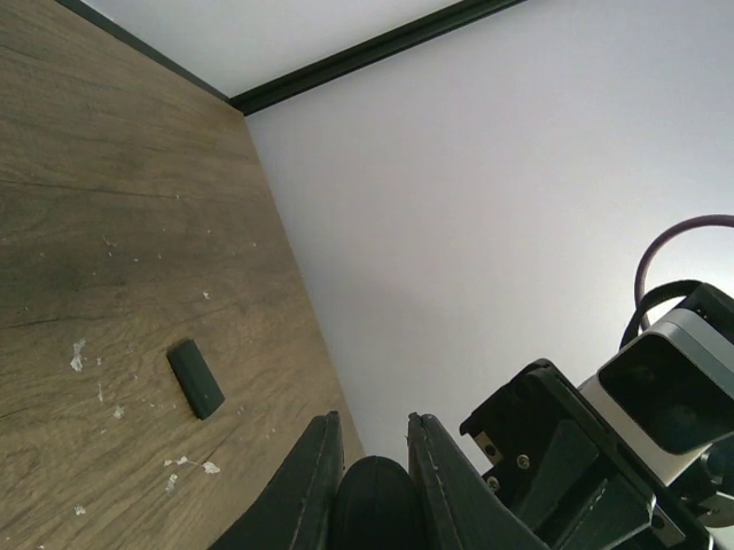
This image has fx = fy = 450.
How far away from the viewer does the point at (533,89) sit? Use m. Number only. 0.741
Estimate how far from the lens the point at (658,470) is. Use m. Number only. 0.189
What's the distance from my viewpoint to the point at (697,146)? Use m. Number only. 0.720
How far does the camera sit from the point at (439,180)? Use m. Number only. 0.772
